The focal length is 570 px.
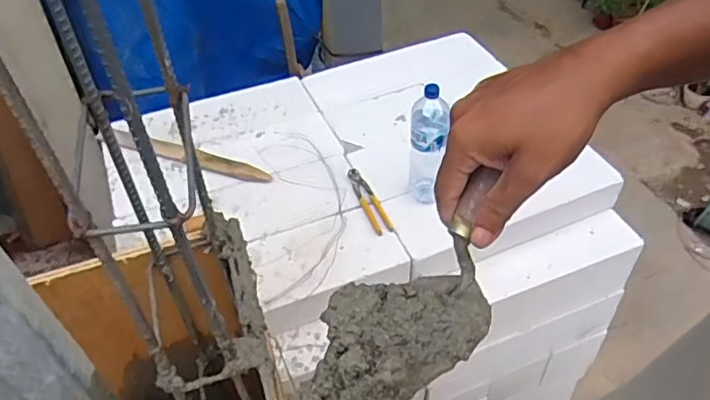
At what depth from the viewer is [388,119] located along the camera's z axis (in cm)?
159.4

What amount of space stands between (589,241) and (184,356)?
3.437 ft

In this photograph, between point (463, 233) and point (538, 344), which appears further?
point (538, 344)

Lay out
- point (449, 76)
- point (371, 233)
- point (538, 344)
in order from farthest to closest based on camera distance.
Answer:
point (449, 76), point (538, 344), point (371, 233)

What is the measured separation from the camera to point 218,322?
455 millimetres

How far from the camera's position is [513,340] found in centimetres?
145.5

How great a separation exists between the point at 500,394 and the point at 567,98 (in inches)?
59.06

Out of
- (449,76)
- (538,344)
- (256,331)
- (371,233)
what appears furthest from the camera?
(449,76)

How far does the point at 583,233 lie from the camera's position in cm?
138.4

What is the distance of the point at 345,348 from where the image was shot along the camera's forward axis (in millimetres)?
376

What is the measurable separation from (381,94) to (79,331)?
1.20m

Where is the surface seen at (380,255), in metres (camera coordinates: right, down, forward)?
(0.057, 0.121, 1.251)

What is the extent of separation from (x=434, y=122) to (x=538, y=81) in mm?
850

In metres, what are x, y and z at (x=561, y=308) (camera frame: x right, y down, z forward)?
(0.528, 0.277, 1.438)

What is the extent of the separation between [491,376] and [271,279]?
723 mm

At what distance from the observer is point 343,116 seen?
159.0 cm

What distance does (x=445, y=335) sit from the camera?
0.40 meters

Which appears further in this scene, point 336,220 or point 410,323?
point 336,220

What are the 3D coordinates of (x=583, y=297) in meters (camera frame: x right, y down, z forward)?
(0.585, 0.250, 1.440)

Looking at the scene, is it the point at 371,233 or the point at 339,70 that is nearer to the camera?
the point at 371,233

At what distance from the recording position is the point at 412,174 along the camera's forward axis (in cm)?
138.6

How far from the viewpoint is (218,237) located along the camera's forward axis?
1.834 ft

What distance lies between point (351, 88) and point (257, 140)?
0.33 metres
